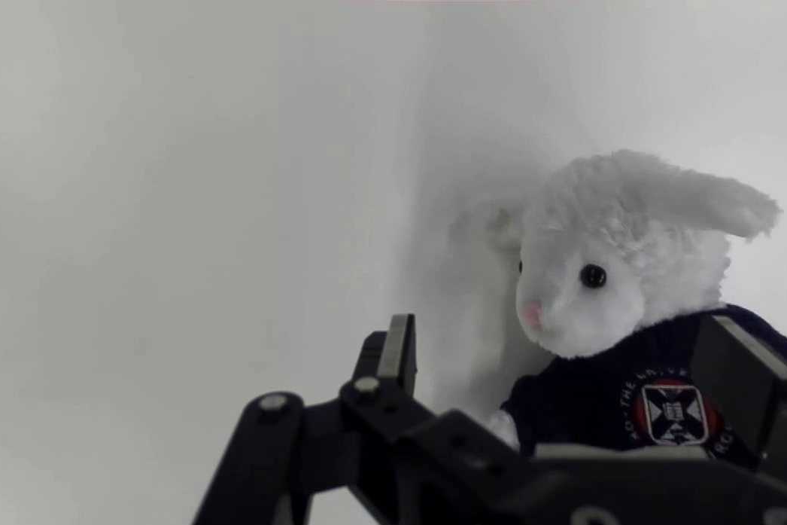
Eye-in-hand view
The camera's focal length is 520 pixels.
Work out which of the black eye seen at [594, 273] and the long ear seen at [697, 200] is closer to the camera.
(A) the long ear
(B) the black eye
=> A
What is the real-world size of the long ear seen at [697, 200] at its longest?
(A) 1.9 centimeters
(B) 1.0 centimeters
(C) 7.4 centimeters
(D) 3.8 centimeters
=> C
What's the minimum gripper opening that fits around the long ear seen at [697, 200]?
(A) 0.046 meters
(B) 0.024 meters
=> B
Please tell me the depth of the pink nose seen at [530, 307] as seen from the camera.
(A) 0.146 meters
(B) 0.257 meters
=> B
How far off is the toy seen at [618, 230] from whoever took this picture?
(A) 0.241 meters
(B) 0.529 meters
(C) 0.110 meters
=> A
